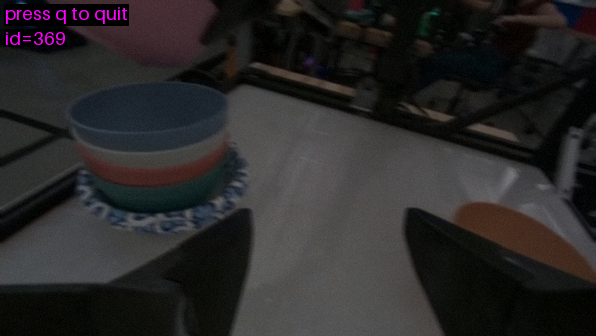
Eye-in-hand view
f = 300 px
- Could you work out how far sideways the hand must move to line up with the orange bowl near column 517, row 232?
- Right: 0.278 m.
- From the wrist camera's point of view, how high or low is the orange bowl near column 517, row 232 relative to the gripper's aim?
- Down: 0.157 m.
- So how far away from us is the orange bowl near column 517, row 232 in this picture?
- 0.397 m.
